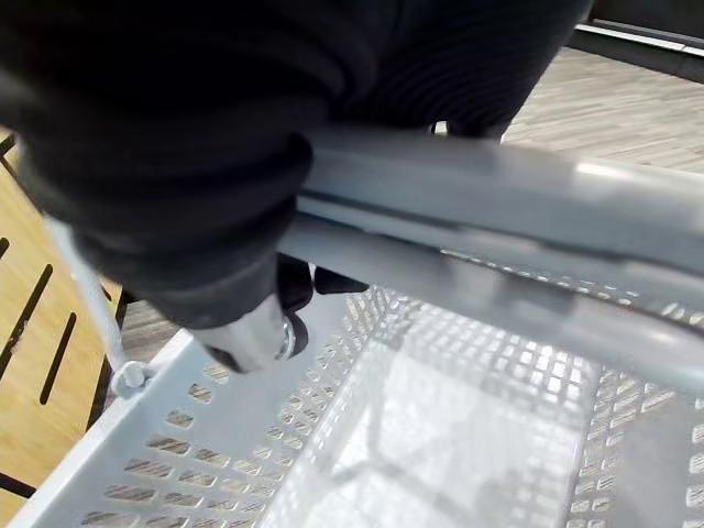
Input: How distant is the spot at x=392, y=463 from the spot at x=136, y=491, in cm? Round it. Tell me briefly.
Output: Between the spot at x=136, y=491 and the spot at x=392, y=463, the distance is 20 cm.
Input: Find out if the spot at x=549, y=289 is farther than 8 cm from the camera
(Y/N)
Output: N.
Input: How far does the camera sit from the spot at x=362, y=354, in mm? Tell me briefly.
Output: In camera coordinates, the spot at x=362, y=354 has a depth of 332 mm.
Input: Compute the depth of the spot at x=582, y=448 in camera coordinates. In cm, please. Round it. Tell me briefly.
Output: The spot at x=582, y=448 is at a depth of 27 cm.
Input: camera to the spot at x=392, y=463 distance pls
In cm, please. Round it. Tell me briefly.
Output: The camera sees the spot at x=392, y=463 at a depth of 28 cm.
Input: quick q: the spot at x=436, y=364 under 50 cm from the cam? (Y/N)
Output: Y.
